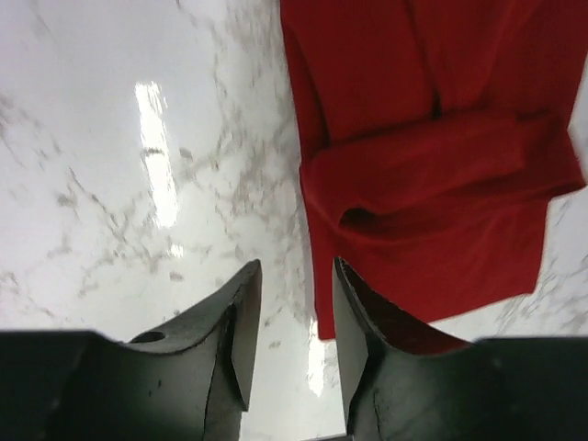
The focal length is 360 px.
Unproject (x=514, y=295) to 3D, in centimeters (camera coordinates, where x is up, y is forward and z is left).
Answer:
(-6.2, 30.1, -18.1)

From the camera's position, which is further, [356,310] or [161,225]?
[161,225]

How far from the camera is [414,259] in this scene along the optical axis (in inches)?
9.89

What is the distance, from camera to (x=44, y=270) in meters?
0.24

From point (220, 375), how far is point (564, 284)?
0.39 metres

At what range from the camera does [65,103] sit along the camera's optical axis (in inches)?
7.90

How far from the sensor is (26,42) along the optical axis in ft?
0.61

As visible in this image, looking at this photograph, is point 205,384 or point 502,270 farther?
point 502,270

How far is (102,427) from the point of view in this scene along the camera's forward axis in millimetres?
37

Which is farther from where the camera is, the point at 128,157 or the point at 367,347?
the point at 128,157

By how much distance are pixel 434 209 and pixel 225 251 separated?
0.477 ft

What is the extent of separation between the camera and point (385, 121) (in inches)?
8.55

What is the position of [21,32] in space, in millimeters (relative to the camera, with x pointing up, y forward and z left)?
(97, 184, 143)

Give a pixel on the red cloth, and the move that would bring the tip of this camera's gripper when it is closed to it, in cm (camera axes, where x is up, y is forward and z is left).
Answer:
(432, 174), offset (4.7, 6.8, -8.2)

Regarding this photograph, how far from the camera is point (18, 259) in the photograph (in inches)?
9.20

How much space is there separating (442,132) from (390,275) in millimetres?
103

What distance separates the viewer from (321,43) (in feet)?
0.64

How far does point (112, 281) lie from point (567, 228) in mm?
376
